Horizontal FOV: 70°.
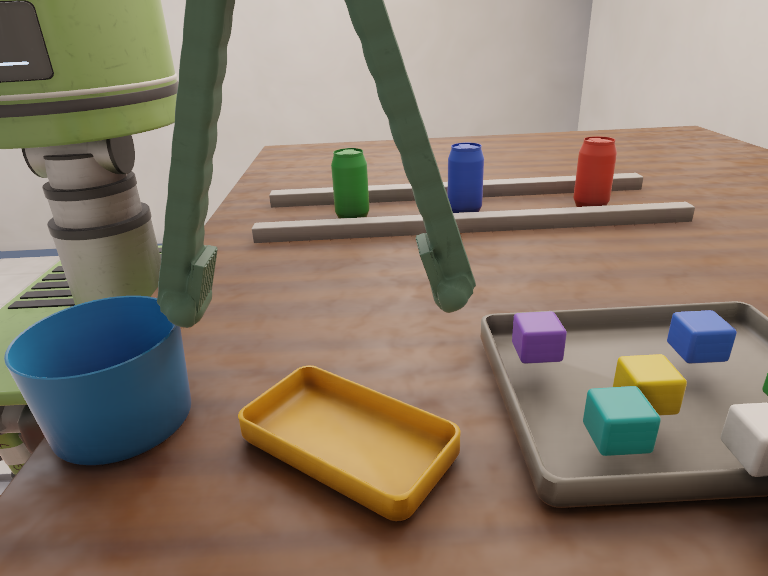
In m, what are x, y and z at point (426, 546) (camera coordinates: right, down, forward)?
(0.022, 0.132, 0.278)

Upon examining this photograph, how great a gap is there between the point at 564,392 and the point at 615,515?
0.329ft

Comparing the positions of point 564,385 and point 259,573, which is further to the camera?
point 564,385

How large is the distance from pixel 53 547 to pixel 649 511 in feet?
1.037

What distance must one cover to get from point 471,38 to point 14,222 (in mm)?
2364

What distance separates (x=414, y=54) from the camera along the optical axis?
95.00 inches

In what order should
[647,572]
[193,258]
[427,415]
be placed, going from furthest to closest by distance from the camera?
1. [427,415]
2. [193,258]
3. [647,572]

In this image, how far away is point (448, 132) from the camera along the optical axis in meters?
2.570

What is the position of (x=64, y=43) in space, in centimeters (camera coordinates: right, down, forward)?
(-41.2, -31.5, 70.1)

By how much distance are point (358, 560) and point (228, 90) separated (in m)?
2.508

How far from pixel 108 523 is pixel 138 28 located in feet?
2.338

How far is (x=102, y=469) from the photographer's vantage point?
335mm

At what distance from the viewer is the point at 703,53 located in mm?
1439

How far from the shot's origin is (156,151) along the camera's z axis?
2.564m

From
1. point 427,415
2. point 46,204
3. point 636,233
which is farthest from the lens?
point 46,204

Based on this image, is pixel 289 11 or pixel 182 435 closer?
pixel 182 435

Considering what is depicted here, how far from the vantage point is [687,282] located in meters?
0.526

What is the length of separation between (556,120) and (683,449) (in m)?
2.487

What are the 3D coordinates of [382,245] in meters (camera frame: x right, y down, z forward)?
(-0.002, -0.050, 0.641)

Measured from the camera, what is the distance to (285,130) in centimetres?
254.1

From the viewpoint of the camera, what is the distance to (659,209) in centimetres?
66.2

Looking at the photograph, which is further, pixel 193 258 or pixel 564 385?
pixel 564 385

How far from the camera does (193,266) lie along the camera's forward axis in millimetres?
313
